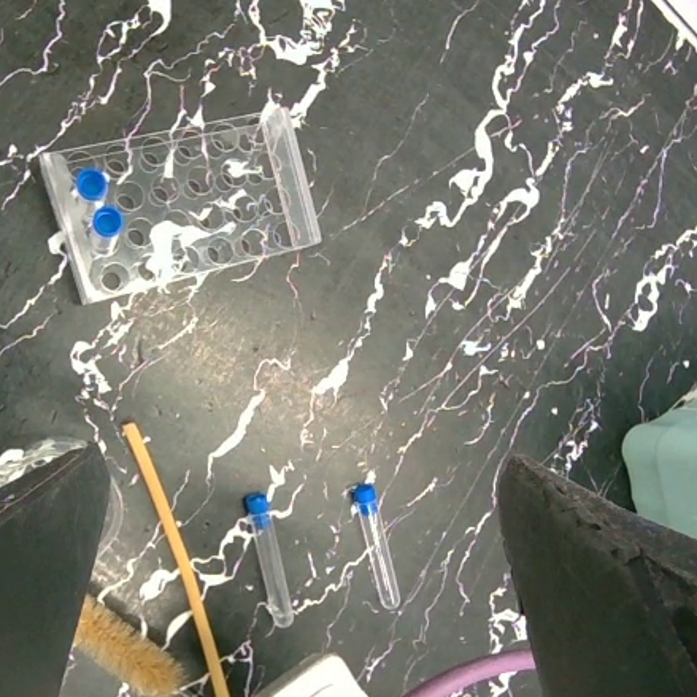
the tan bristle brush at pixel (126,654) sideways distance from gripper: 0.102 m left
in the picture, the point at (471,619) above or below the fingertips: below
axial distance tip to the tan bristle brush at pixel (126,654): 0.051 m
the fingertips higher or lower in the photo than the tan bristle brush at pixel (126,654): higher
